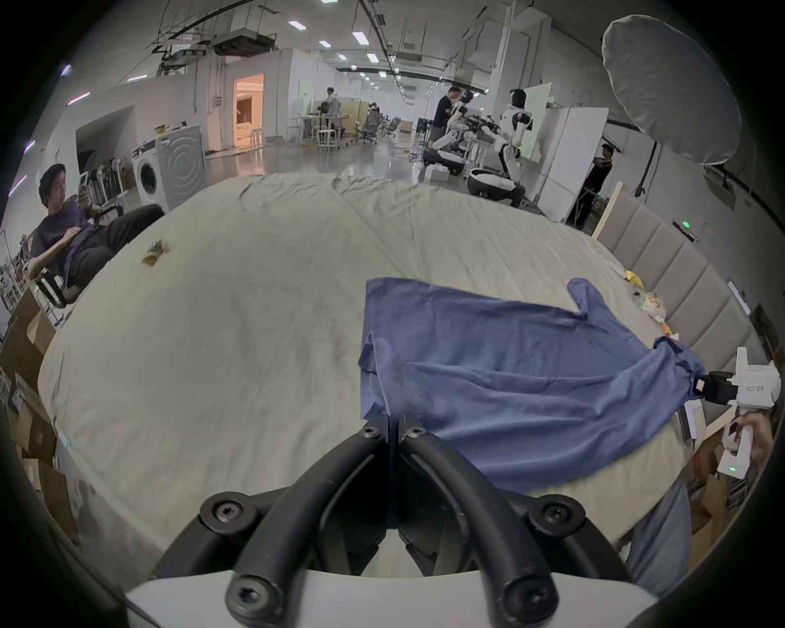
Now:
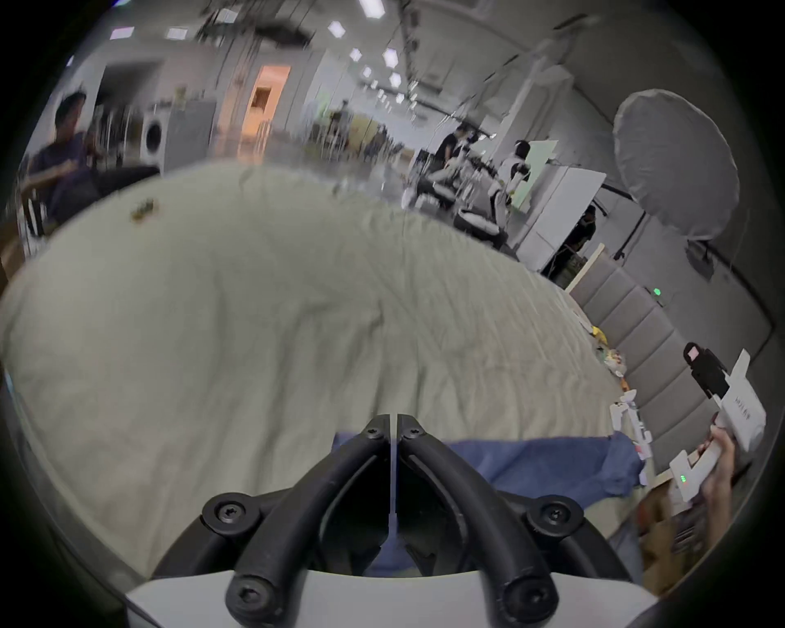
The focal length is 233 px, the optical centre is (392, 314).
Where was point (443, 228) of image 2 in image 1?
[453, 196]
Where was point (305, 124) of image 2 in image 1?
[296, 122]
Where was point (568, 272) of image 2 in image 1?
[594, 216]
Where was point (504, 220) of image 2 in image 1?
[518, 173]
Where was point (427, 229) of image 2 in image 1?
[435, 201]
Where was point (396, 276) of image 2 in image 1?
[408, 256]
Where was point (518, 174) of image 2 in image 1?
[520, 124]
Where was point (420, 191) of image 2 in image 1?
[427, 162]
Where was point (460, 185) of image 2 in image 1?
[466, 147]
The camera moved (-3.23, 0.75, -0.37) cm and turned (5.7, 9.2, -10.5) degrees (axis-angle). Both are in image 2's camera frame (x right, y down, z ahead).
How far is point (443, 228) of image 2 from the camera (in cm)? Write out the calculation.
In image 1: (453, 196)
Lens distortion: too large to triangulate
Estimated depth: about 86.8 cm
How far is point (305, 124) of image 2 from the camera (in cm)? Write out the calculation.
In image 1: (296, 122)
Lens distortion: too large to triangulate
Estimated depth: about 443.9 cm
